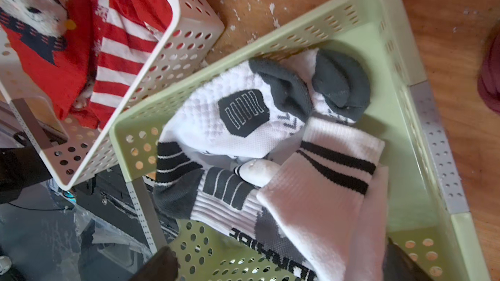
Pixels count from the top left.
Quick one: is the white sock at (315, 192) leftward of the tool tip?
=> No
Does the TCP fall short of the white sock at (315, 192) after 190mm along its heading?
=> No
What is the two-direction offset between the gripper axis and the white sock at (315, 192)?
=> 27mm to the right, 47mm down
